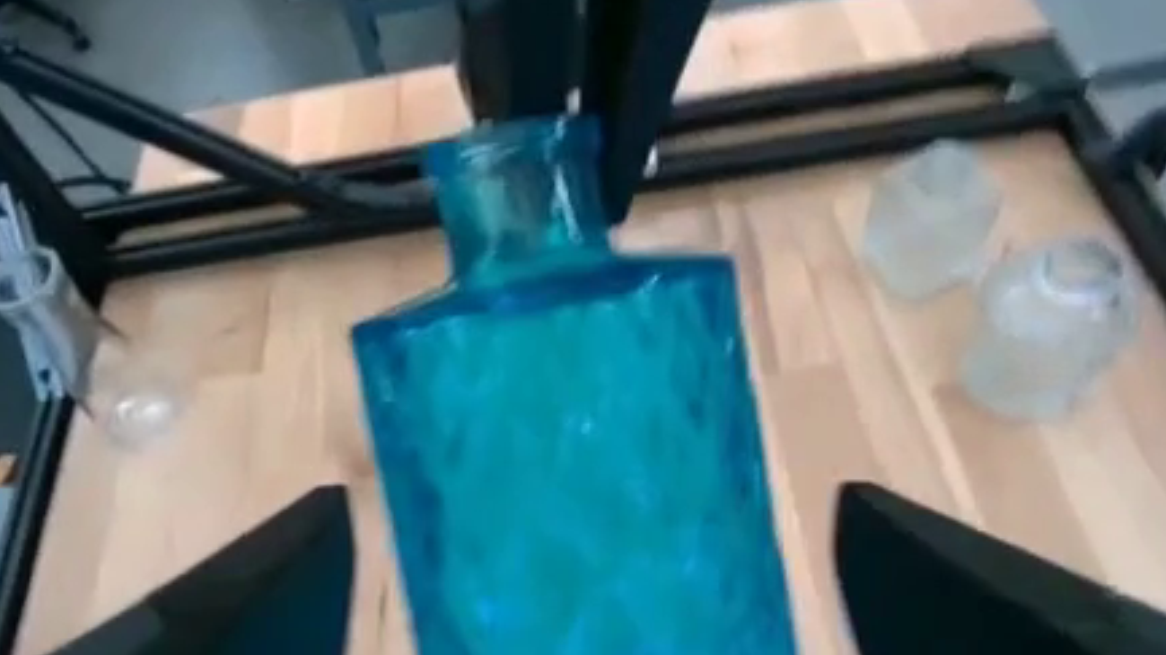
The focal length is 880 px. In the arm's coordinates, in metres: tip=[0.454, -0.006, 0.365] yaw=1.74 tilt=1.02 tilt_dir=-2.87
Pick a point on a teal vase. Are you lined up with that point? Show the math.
Teal vase: at (585, 553)
Where the gripper would land, going straight down: (589, 558)
Error right in the picture ≈ -0.001 m
Error up in the picture ≈ 0.001 m
Picture right, in the arm's axes = (cos(yaw), sin(yaw)) = (cos(1.74), sin(1.74)) = (-0.168, 0.986)
Picture up, in the arm's axes = (-sin(yaw), cos(yaw)) = (-0.986, -0.168)
Move = error right × picture right + error up × picture up = -0.001 × (-0.168, 0.986) + 0.001 × (-0.986, -0.168) = (-0.001, -0.001) m
New position = tip + move = (0.454, -0.006) + (-0.001, -0.001) = (0.453, -0.007) m
Length of the move = √((-0.001)² + (-0.001)²) = 0.001 m
Lined up (within 0.02 m)? 0.001 < 0.02, so yes
